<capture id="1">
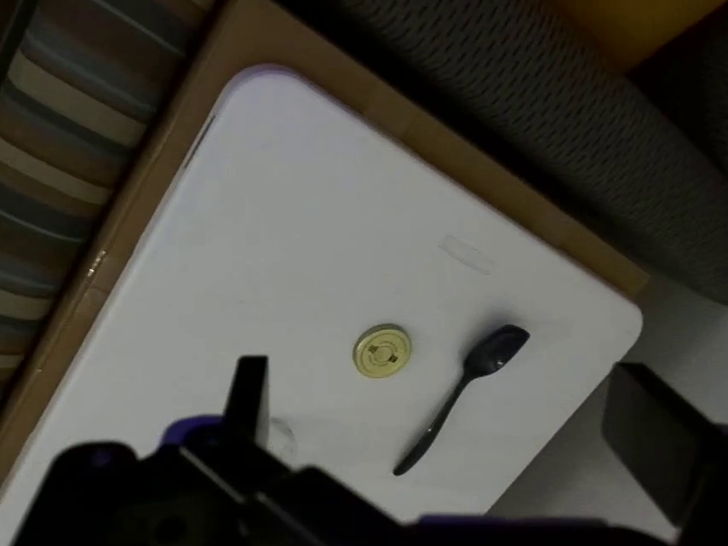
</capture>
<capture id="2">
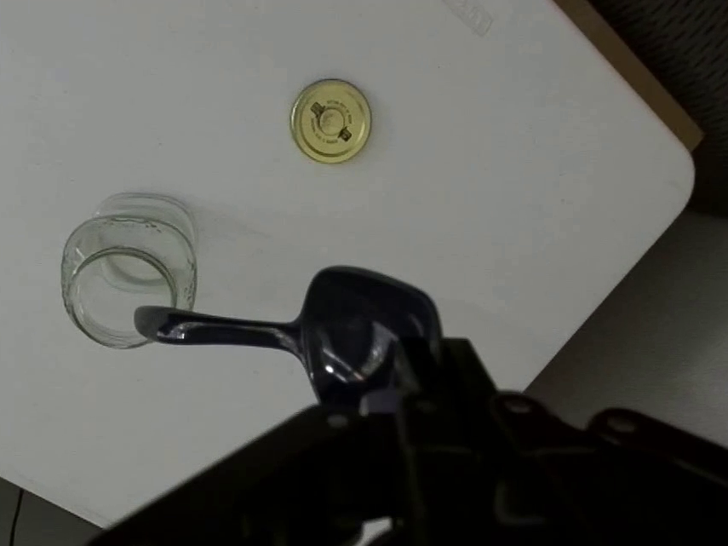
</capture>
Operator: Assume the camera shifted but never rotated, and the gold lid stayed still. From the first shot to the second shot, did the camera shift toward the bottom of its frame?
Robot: yes
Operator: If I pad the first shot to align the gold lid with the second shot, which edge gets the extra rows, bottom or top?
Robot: bottom
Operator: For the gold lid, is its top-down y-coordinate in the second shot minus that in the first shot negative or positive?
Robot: negative
